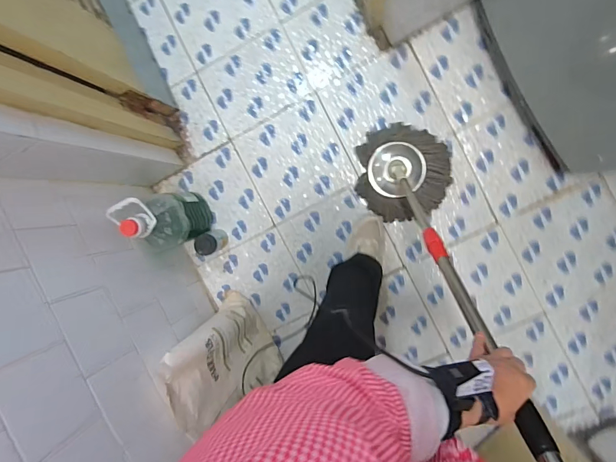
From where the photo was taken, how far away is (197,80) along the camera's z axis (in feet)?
4.008

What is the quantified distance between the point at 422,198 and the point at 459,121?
0.253m

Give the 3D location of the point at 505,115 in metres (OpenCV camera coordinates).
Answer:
(0.583, -0.341, 1.109)

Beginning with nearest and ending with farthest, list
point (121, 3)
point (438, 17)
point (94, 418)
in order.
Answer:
point (94, 418) < point (438, 17) < point (121, 3)

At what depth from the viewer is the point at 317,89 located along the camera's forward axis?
1.176 m

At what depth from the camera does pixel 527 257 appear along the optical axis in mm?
1146

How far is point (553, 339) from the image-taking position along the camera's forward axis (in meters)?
1.160

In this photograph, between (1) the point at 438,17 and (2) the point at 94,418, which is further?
(1) the point at 438,17

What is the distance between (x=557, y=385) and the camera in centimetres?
116.9

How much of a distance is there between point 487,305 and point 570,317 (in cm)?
24.7

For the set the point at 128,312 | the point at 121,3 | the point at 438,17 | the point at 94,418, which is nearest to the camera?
the point at 94,418

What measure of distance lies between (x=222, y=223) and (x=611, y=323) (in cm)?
124.7

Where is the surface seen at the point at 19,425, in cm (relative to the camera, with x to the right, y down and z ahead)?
(-42.9, 29.0, 55.9)

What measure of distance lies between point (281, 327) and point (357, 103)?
76.6cm

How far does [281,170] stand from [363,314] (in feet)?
1.676

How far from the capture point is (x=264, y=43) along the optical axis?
1189 millimetres

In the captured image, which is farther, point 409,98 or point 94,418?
point 409,98

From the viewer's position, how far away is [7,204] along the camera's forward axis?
0.713 meters

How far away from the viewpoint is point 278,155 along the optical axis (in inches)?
46.75

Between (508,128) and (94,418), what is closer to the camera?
(94,418)

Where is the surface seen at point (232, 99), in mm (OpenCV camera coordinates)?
(-243, -421, 1205)

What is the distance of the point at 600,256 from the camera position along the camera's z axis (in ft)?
3.692

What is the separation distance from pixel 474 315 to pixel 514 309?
2.211ft
